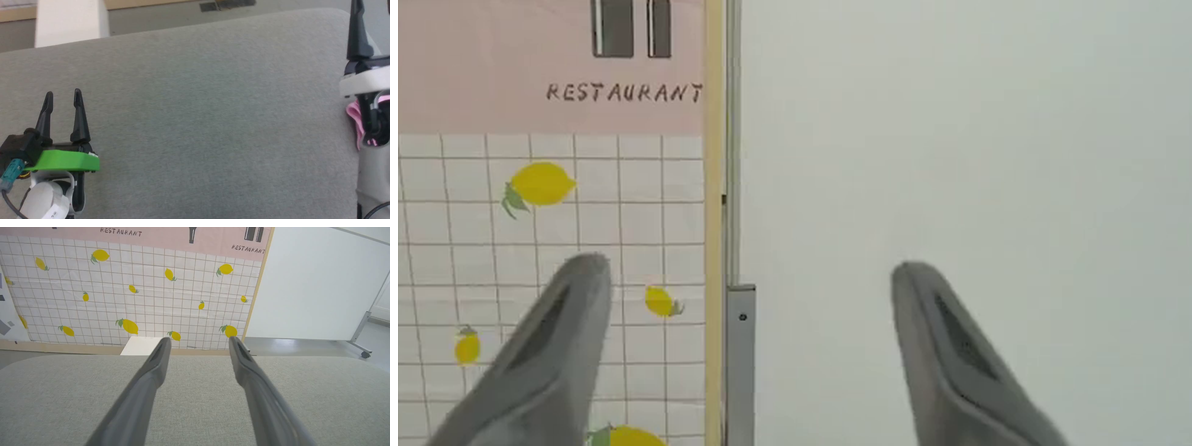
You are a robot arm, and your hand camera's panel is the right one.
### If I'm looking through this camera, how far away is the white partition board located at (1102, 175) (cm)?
The white partition board located at (1102, 175) lies at roughly 105.0 cm from the camera.

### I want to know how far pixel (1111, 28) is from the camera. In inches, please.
In this image, the depth of pixel (1111, 28) is roughly 39.4 in.

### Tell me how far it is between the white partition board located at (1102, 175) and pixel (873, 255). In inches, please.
The real-world distance between the white partition board located at (1102, 175) and pixel (873, 255) is approximately 13.3 in.

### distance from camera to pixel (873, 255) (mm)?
Relative to the camera, pixel (873, 255) sits at a depth of 1042 mm.

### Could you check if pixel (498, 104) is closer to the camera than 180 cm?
Yes

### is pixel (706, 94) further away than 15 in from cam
Yes

